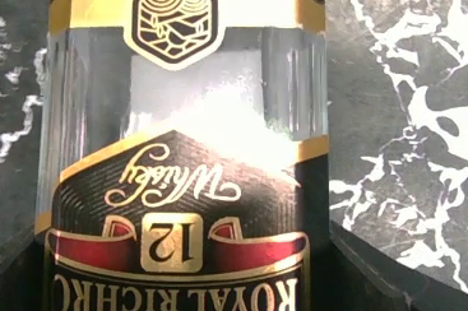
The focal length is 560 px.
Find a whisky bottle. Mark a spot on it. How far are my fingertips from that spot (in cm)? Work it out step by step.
Where the fingertips would meet: at (185, 229), depth ≈ 14.9 cm
Whisky bottle: at (181, 228), depth ≈ 10.7 cm
Ahead = object depth − fingertip depth = 10.7 − 14.9 = -4.2 cm
Right of the fingertips ≈ 0.0 cm
Down from the fingertips ≈ -0.5 cm
Distance = √(ahead² + right² + down²) = √((-4.2)² + 0.0² + (-0.5)²) = 4.2 cm
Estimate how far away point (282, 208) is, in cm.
10.8
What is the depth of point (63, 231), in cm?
11.0
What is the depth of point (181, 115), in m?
0.11
